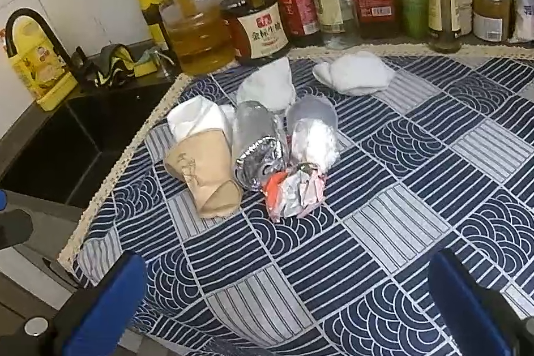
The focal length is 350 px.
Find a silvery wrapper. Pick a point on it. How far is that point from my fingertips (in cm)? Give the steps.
Where the fingertips would meet: at (286, 254), depth ≈ 12.9 cm
Silvery wrapper: at (258, 142), depth ≈ 32.8 cm
Ahead = object depth − fingertip depth = 32.8 − 12.9 = 19.9 cm
Right of the fingertips ≈ -2.5 cm
Down from the fingertips ≈ -5.2 cm
Straight-line distance = √(ahead² + right² + down²) = √(19.9² + (-2.5)² + (-5.2)²) = 20.7 cm
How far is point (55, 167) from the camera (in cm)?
75.0
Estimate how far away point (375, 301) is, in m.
0.26
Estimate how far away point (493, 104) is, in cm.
37.4
